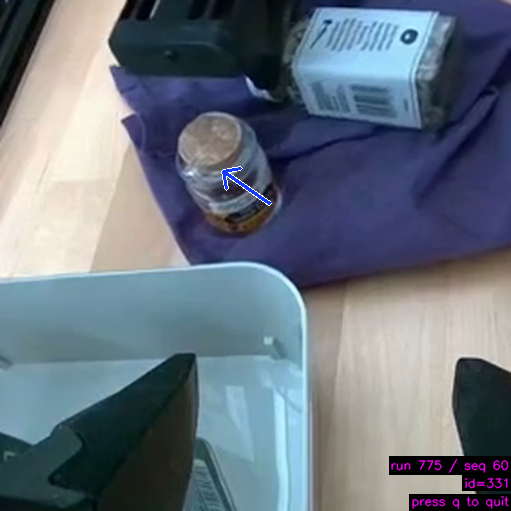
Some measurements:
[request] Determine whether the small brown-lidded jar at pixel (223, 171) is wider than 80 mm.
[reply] Nope.
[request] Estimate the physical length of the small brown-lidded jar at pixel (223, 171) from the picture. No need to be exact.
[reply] 62 mm.
